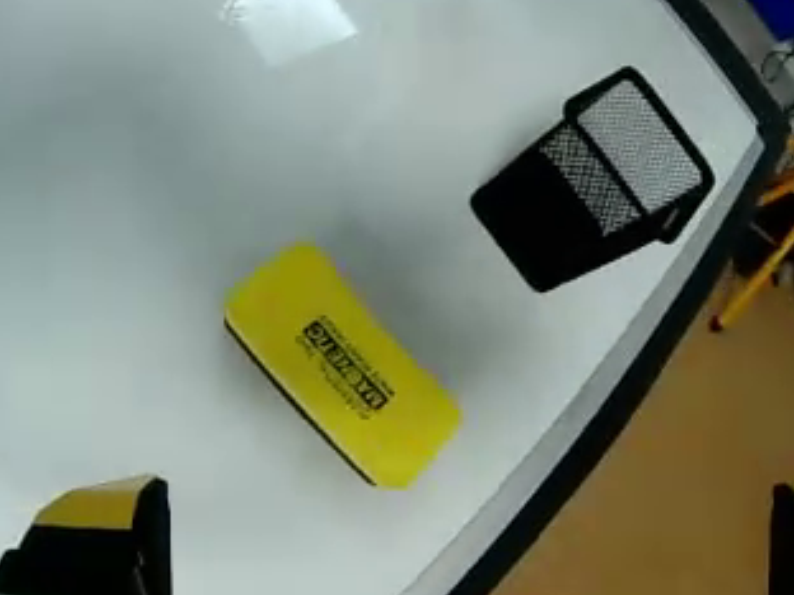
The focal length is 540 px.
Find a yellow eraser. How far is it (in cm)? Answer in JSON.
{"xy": [296, 316], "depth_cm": 21.3}
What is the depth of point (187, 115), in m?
0.241
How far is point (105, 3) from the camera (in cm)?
23.2
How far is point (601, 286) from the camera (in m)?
0.335
